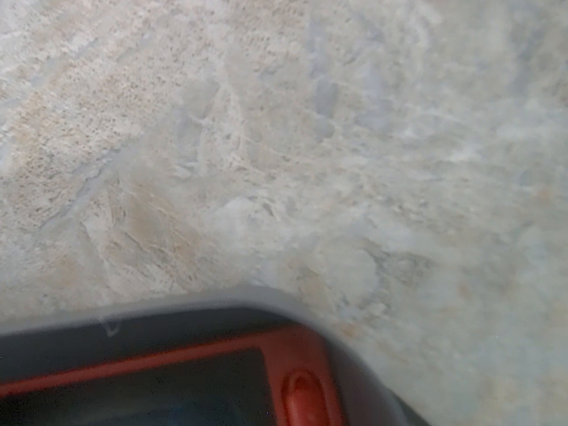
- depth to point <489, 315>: 0.112 m.
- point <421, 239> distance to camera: 0.110 m.
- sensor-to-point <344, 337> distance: 0.111 m.
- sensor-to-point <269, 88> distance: 0.107 m.
